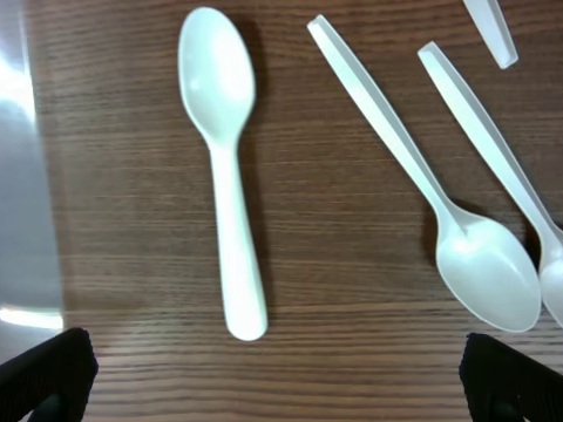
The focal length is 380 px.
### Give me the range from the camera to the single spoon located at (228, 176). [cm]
Approximately 17.5 centimetres.

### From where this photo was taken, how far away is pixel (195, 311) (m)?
It's about 0.208 metres away.

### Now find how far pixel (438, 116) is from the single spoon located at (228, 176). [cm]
The distance is about 9.7 centimetres.

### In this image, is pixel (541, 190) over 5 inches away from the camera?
yep

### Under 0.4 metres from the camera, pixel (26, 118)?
yep

